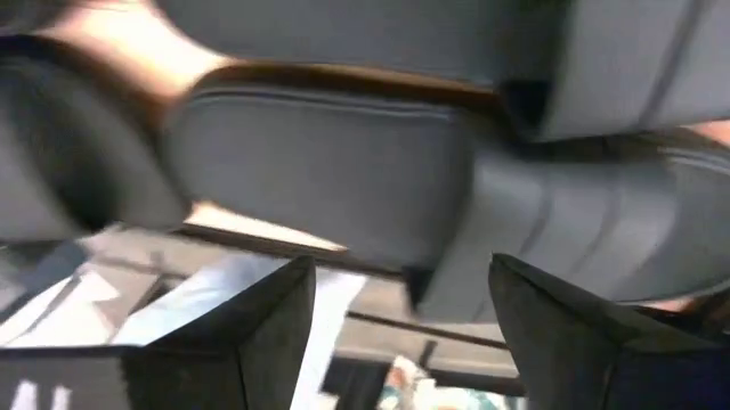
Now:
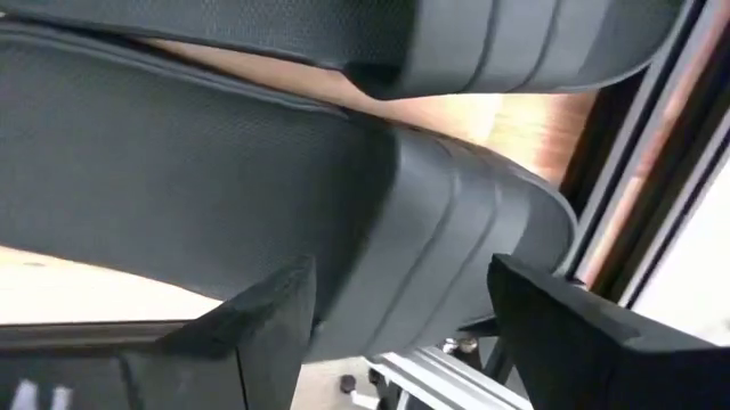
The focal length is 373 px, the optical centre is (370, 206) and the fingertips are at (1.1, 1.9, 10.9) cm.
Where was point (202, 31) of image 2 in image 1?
[369, 58]
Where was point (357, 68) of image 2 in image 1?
[506, 89]
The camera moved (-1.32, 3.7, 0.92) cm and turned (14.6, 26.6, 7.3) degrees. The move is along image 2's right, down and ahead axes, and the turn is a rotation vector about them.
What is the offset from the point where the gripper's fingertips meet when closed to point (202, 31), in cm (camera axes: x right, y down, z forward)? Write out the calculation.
In image 1: (369, 58)
Lens distortion: small
Corrected for the turn = (369, 58) rotated by (-14.6, -26.6, -7.3) degrees = (173, 163)
Parallax in y = 163 - 31 = 132 px
Pixels from centre = 163 - 206 = -43 px
Depth = (focal length * move down - pixels from centre * move ahead) / parallax = (373 * 3.7 - (-43) * 0.92) / 132 = (1380.1 - (-39.56)) / 132 = 1419.66 / 132 = 10.8 cm
Right of the camera = (x - centre x) * depth / focal length = (202 - 370) * 10.8 / 373 = -4.9 cm
Down from the camera = (y - centre y) * depth / focal length = (31 - 206) * 10.8 / 373 = -5.1 cm
Offset = (right, down, depth) - fingertips = (-4.9, -5.1, 10.8) - (1.1, 1.9, 10.9) = (-6.0, -7.0, -0.1) cm
Between the fingers? no
